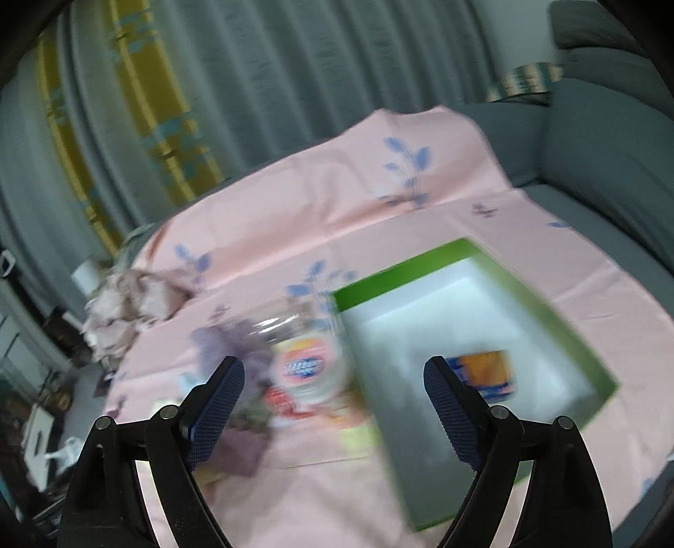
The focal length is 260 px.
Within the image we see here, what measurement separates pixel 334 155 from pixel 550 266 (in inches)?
20.04

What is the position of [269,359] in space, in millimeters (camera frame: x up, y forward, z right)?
(-87, 302, -80)

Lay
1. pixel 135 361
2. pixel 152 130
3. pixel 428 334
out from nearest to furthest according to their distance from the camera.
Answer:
pixel 428 334 → pixel 135 361 → pixel 152 130

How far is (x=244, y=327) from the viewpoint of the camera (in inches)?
12.64

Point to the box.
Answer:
(548, 304)

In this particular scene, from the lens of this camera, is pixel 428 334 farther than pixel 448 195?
No

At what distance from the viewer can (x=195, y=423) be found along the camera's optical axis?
0.218 feet

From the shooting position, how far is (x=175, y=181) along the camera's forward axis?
83.3 cm

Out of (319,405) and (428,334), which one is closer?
(319,405)

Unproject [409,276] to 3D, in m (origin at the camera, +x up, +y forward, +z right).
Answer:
(0.015, 0.327, 0.096)

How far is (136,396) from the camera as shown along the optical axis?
0.387 m

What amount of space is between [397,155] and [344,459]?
0.566 metres

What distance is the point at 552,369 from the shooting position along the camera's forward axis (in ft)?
0.659

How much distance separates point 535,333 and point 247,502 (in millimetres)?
375

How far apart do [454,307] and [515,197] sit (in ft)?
1.280

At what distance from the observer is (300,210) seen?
0.574 metres

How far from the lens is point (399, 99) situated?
835 mm

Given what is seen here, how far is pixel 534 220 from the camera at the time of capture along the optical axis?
1.335 ft

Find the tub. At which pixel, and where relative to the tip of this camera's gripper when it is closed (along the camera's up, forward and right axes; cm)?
(306,367), offset (-2.8, 7.7, -2.5)
